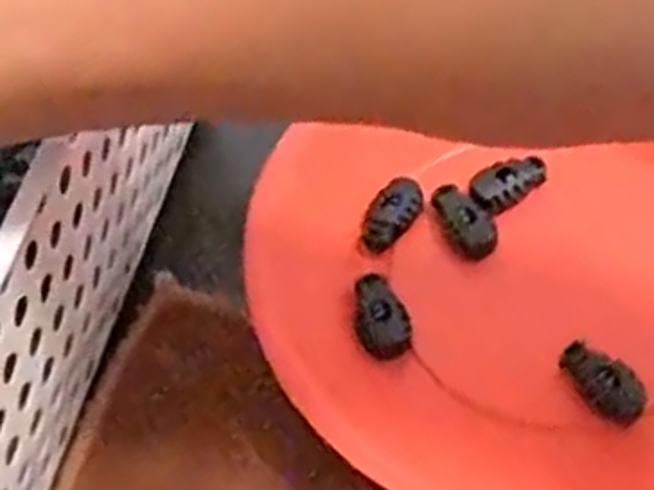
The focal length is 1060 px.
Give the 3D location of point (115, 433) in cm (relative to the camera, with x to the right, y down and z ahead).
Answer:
(-6.5, 5.8, 33.3)

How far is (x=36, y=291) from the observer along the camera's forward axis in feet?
0.86

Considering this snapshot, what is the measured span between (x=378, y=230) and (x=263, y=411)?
0.07 metres

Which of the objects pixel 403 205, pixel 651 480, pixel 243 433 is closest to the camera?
pixel 651 480

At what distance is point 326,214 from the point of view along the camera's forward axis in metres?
0.36

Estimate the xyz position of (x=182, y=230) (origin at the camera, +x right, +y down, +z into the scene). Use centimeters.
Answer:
(-4.8, -0.5, 36.0)

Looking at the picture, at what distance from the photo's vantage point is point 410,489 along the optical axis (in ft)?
0.94

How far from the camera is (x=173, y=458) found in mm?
327

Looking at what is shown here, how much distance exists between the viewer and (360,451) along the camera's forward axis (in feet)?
0.97

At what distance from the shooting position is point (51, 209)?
26.1 cm

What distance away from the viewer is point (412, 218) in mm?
361

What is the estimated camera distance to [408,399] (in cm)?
32.0

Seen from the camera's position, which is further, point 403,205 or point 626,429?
point 403,205

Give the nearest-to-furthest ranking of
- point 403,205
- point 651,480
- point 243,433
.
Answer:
point 651,480, point 243,433, point 403,205

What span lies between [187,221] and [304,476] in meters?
0.10

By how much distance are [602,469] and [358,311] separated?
0.295 ft

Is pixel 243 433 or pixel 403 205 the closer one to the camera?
pixel 243 433

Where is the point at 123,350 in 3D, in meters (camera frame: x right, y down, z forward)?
(-0.065, 0.034, 0.347)

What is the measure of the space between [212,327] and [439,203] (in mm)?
87

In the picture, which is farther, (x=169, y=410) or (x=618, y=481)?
(x=169, y=410)

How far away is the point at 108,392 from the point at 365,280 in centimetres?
8.9

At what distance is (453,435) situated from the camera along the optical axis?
12.33 inches
